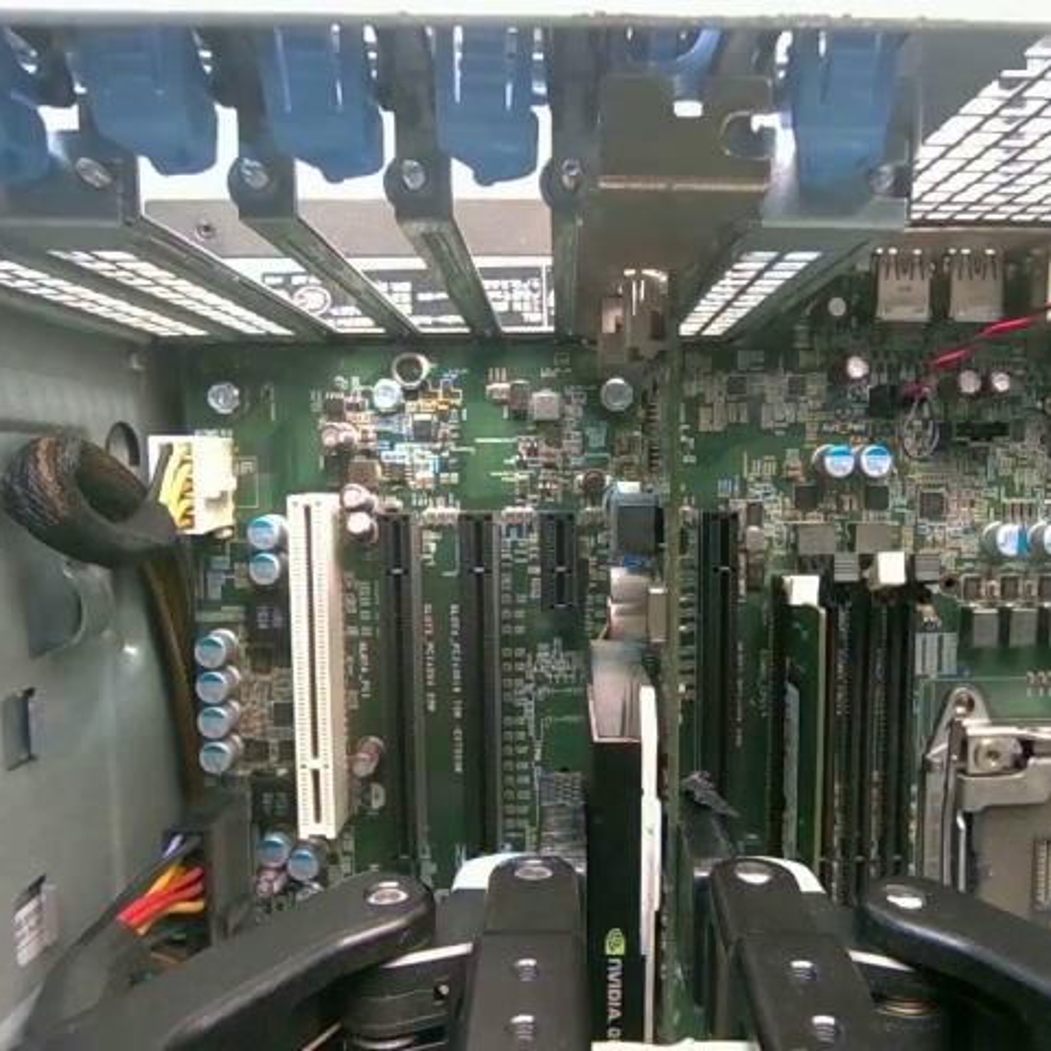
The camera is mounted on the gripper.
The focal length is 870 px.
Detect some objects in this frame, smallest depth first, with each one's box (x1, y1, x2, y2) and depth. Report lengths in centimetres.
blue plastic latch: [254, 26, 385, 182], 9.5 cm
blue plastic latch: [74, 28, 217, 175], 9.7 cm
blue plastic latch: [786, 31, 904, 190], 9.8 cm
blue plastic latch: [436, 28, 539, 186], 10.0 cm
blue plastic latch: [611, 28, 720, 101], 10.1 cm
black cable bundle: [2, 431, 204, 801], 15.9 cm
white power connector: [147, 436, 236, 534], 20.0 cm
white expansion slot: [287, 495, 350, 839], 21.3 cm

